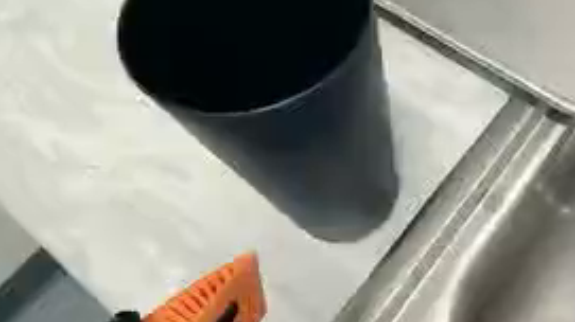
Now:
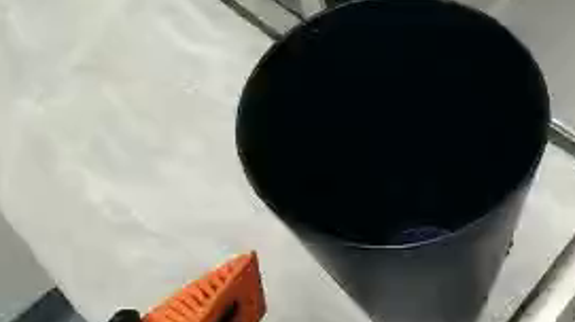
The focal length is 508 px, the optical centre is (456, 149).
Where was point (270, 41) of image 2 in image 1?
out of view
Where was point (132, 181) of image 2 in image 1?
[73, 123]
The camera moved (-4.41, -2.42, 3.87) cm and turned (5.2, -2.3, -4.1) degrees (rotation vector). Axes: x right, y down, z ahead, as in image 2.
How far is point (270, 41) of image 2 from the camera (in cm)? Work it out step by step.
Match in image 1: out of view, so can't triangulate
Depth ≈ 37.4 cm
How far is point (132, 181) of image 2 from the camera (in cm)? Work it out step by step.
Match in image 1: (73, 123)
Lens distortion: small
Without the rotation = (73, 123) rotated by (-5.2, 2.3, 4.1) degrees = (106, 143)
Shift in y = 143 − 181 = -38 px
Pixels from centre = 143 − 149 = -6 px
Depth = (focal length × move down − pixels from centre × move ahead) / shift = (508 × (-2.42) − (-6) × 3.87) / (-38) = (-1229.36 − (-23.22)) / (-38) = -1206.14 / (-38) = 31.7 cm
